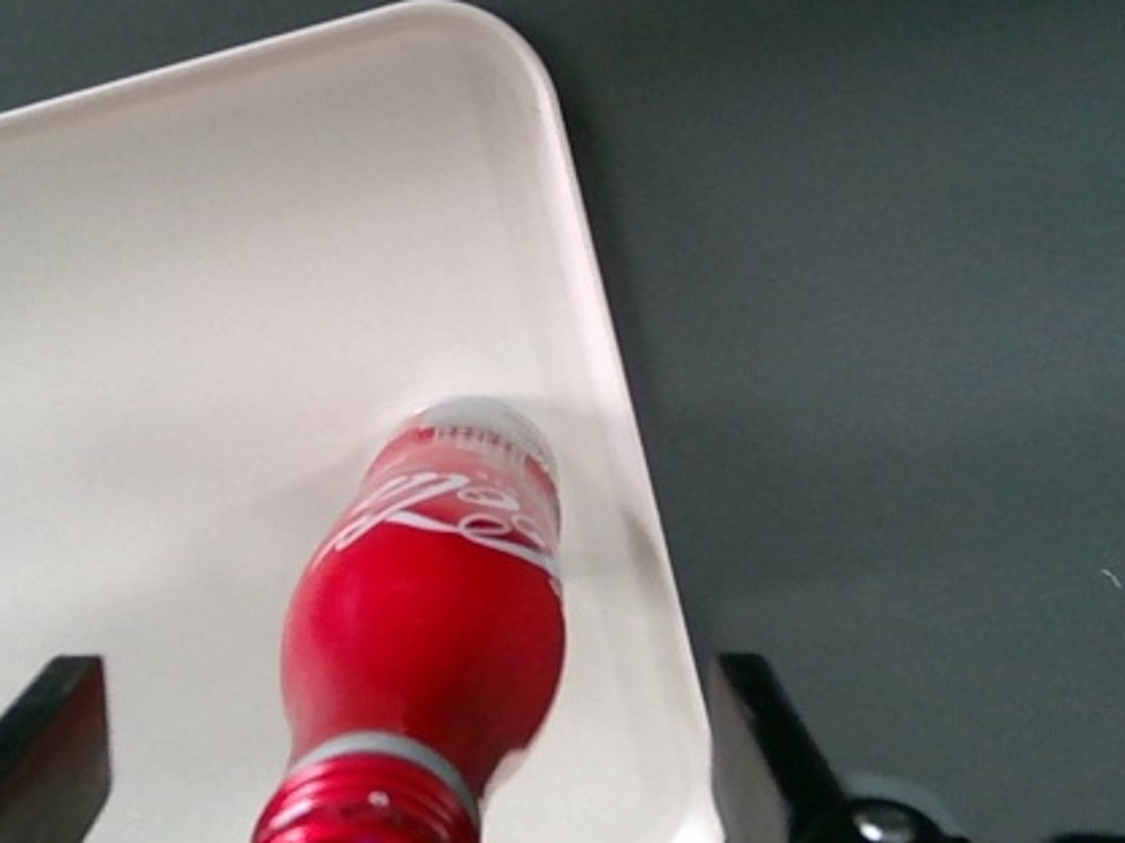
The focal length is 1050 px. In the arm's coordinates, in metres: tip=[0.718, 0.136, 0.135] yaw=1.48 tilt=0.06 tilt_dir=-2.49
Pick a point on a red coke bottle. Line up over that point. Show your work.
Red coke bottle: pixel (420, 711)
Where the gripper would land: (398, 675)
Error right in the image: about 0.004 m
Error up in the image: about 0.000 m
Image right, in the arm's axes = (cos(yaw), sin(yaw)) = (cos(1.48), sin(1.48)) = (0.091, 0.996)
Image up, in the arm's axes = (-sin(yaw), cos(yaw)) = (-0.996, 0.091)
Move = error right * image right + error up * image up = 0.004 * (0.091, 0.996) + 0.000 * (-0.996, 0.091) = (0.000, 0.004) m
New position = tip + move = (0.718, 0.136) + (0.000, 0.004) = (0.718, 0.140) m
Length of the move = sqrt(0.000^2 + 0.004^2) = 0.004 m
Already lined up (within 0.02 m)? 0.004 < 0.02, so yes
